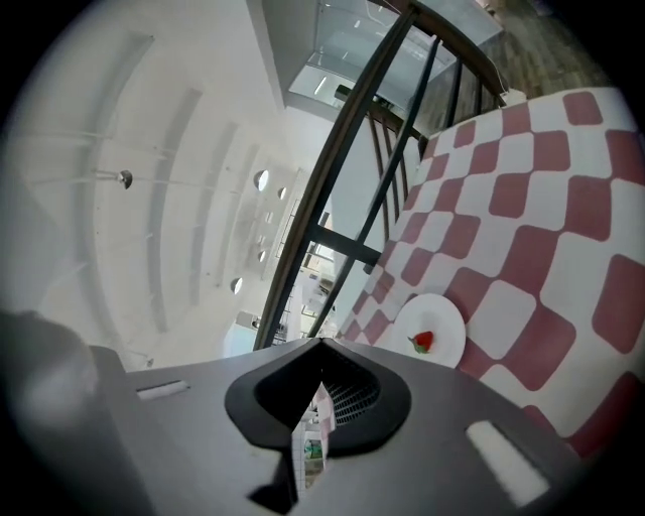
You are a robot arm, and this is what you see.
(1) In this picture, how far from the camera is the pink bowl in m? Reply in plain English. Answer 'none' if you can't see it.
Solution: none
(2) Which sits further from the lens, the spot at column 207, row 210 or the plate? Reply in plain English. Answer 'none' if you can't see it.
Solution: Of the plate and the spot at column 207, row 210, the one sitting further away is the spot at column 207, row 210.
